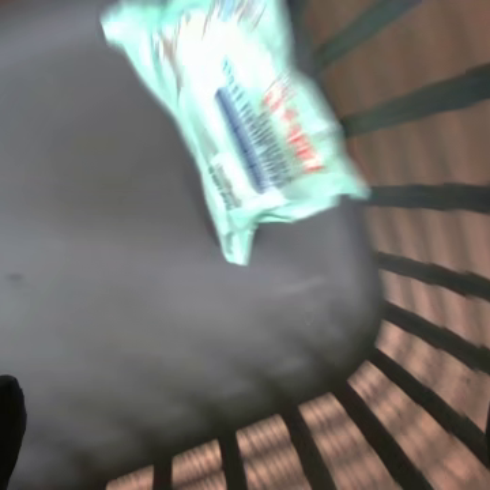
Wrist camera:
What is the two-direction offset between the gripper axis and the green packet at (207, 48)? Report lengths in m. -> Left 0.018 meters / up 0.065 meters
